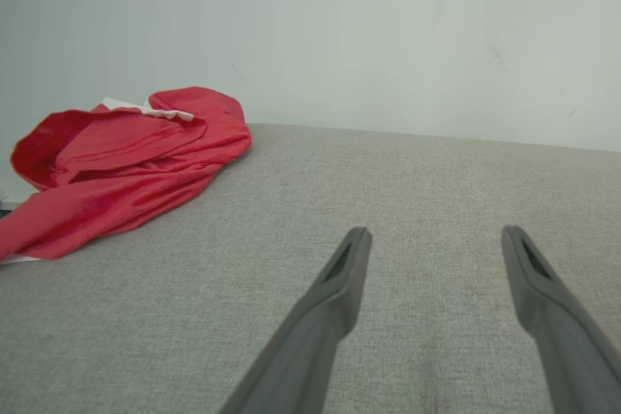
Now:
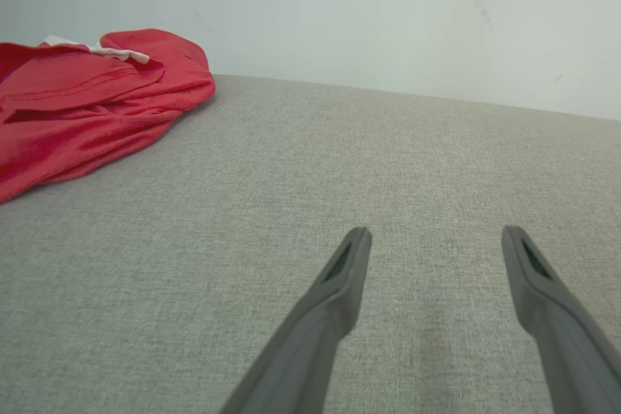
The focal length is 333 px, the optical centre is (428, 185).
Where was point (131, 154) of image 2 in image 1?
[177, 207]
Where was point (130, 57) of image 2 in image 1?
[176, 116]
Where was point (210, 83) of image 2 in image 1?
[247, 137]
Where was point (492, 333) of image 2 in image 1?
[513, 381]
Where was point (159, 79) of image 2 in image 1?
[202, 136]
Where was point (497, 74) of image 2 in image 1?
[512, 111]
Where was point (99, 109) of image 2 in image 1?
[150, 166]
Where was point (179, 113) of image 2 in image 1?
[220, 166]
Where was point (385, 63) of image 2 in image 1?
[403, 105]
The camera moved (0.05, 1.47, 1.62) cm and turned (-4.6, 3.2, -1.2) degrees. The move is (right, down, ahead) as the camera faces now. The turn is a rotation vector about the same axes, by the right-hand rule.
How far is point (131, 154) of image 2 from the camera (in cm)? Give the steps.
Same point in image 1: (177, 207)
Lens distortion: too large to triangulate
Estimated depth ≈ 22.9 cm
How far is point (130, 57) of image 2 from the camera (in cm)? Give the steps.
Same point in image 1: (176, 116)
Lens distortion: too large to triangulate
Estimated depth ≈ 26.9 cm
